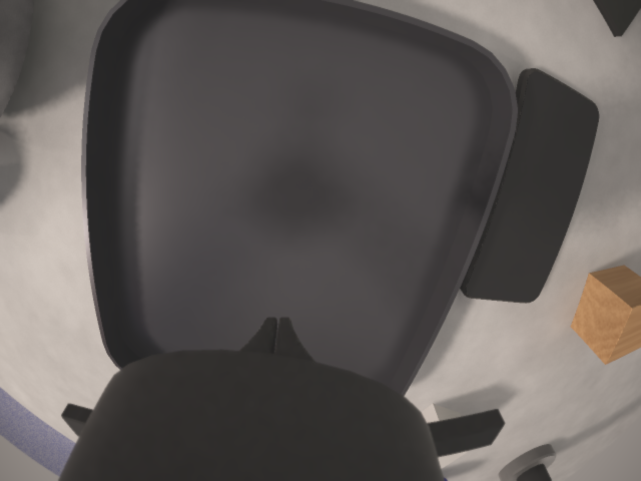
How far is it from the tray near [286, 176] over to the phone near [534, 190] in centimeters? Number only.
13.9
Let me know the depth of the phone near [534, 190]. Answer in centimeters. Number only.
15.3
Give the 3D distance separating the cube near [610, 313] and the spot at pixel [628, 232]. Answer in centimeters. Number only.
7.3
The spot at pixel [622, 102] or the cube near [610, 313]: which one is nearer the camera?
spot at pixel [622, 102]
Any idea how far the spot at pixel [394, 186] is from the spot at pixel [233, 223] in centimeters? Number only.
8.4
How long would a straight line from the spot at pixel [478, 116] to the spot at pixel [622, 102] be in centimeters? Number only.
13.3
